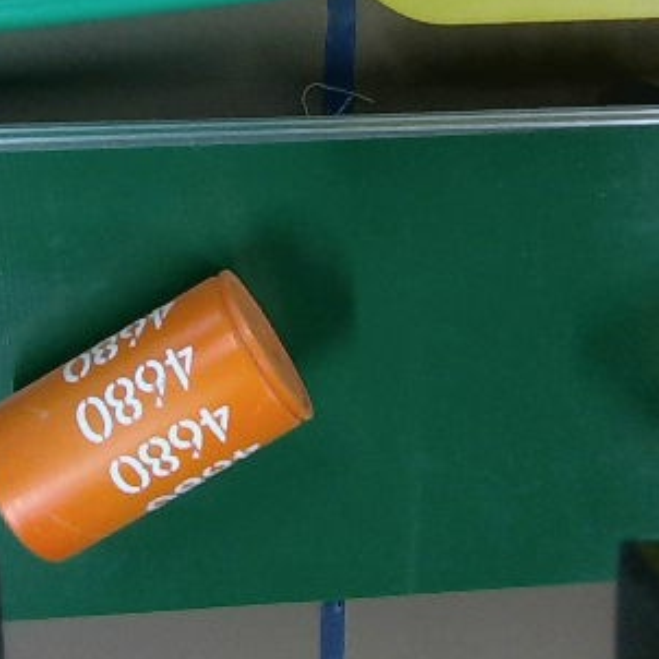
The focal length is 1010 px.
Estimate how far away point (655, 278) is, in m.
0.296
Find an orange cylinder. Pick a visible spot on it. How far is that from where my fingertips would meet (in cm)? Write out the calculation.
Where the fingertips would meet: pixel (303, 577), depth ~ 16.0 cm
Orange cylinder: pixel (190, 389), depth ~ 24.9 cm
Ahead = object depth - fingertip depth = 24.9 - 16.0 = 8.9 cm
Right of the fingertips ~ -2.2 cm
Down from the fingertips ~ -1.3 cm
Distance = sqrt(ahead**2 + right**2 + down**2) = sqrt(8.9**2 + (-2.2)**2 + (-1.3)**2) = 9.3 cm
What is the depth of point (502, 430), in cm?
30.5
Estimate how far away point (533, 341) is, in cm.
29.8
